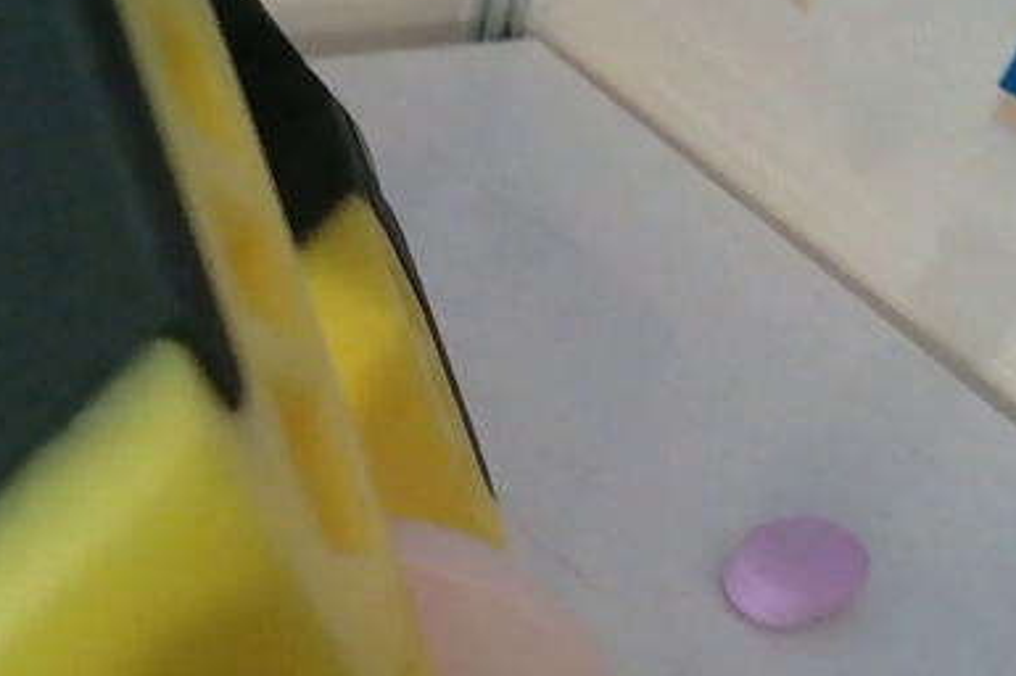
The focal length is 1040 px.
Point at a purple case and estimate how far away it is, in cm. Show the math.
Location: (798, 569)
Edges: (752, 530), (836, 614)
Size in the image = √((836 - 752)² + (614 - 530)²) = 119 px
True size ≈ 4.5 cm
Distance = focal length × true size / size in the image = 1040 × 4.5 / 119 = 39.3 cm
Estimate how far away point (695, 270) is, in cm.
59.8
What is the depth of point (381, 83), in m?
0.72
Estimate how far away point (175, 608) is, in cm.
4.5
